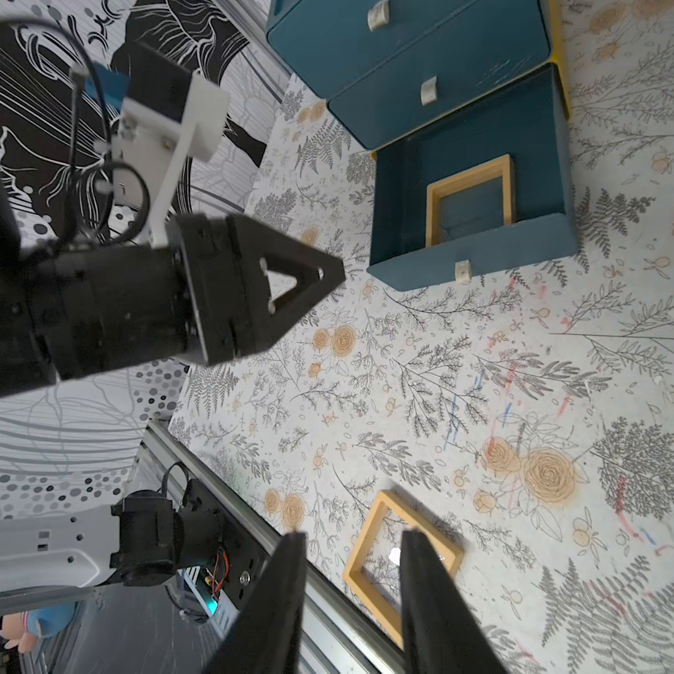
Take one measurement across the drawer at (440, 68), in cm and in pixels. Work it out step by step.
Physical size ≈ 6.7 cm
Endpoints: (424, 37), (459, 106)
Apparent size = √((459 − 424)² + (106 − 37)²) = 77 px
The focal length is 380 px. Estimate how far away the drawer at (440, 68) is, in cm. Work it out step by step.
Depth = focal length × physical size ÷ apparent size = 380 × 6.7 ÷ 77 = 33.1 cm
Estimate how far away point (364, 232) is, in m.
0.505
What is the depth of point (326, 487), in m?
0.436
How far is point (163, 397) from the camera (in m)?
0.766
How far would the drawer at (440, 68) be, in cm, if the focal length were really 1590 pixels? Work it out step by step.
Depth = focal length × physical size ÷ apparent size = 1590 × 6.7 ÷ 77 = 138.4 cm
